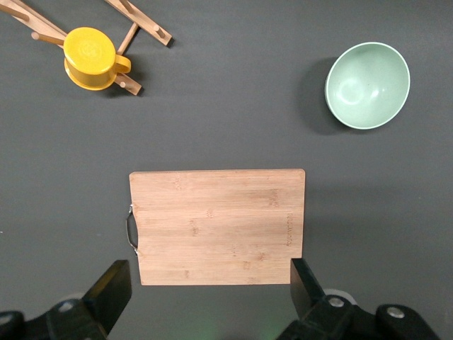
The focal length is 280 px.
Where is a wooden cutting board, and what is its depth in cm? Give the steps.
Pixel: (222, 227)
Edge pixels: (137, 228), (302, 226)
Size in pixels = √((302 − 137)² + (228 − 226)²) = 165 px
True size ≈ 32.4 cm
Distance = focal length × true size ÷ size in pixels = 280 × 32.4 ÷ 165 = 55.0 cm
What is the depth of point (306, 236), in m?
0.550
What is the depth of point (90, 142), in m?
0.514
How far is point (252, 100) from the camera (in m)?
0.496
